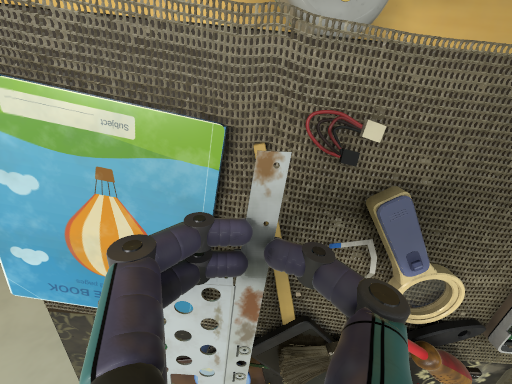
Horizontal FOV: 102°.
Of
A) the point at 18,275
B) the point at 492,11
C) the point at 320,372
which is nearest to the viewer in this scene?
the point at 18,275

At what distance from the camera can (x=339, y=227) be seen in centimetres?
17.2

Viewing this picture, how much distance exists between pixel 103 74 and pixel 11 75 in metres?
0.06

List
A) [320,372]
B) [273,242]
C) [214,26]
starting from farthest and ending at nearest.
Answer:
1. [320,372]
2. [214,26]
3. [273,242]

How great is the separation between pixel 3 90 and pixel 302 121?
189 millimetres

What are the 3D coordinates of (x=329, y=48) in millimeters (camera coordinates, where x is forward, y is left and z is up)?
(125, -44, 87)

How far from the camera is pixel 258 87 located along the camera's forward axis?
0.13 m

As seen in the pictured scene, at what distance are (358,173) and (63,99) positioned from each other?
0.20 meters

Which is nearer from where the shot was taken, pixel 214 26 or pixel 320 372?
pixel 214 26

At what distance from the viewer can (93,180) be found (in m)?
0.15

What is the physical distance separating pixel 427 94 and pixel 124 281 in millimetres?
186

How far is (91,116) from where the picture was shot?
13.3 centimetres

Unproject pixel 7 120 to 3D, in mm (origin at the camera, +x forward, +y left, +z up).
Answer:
(135, 162, 47)

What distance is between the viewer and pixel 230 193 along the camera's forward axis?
16.3 centimetres

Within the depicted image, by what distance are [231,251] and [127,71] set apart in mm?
132

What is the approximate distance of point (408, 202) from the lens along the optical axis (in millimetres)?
146

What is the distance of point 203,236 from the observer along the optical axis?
7.0 cm

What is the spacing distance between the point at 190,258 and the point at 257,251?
2.7cm

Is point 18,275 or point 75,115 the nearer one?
point 75,115

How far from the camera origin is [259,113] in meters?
0.14

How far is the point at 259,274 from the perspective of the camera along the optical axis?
0.09 m

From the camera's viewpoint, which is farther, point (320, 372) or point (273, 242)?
point (320, 372)

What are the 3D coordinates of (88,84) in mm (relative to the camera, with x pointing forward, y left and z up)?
(134, 108, 70)
